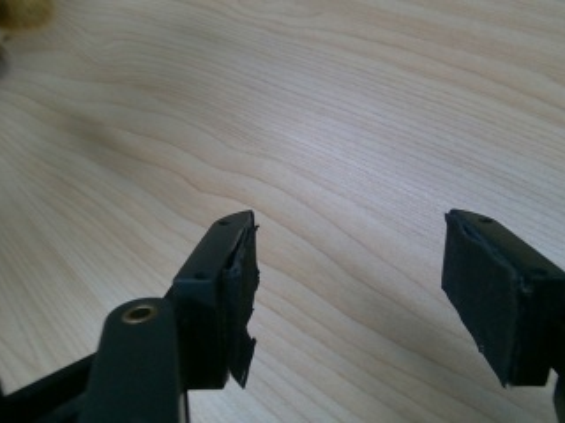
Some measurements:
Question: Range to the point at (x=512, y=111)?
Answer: about 15.9 cm

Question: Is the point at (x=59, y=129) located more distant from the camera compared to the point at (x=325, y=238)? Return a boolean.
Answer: true

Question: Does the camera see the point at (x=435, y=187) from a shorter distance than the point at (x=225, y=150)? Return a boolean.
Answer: true

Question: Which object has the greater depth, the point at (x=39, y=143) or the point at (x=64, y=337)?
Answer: the point at (x=39, y=143)

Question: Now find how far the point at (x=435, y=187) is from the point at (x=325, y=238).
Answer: about 5.1 cm

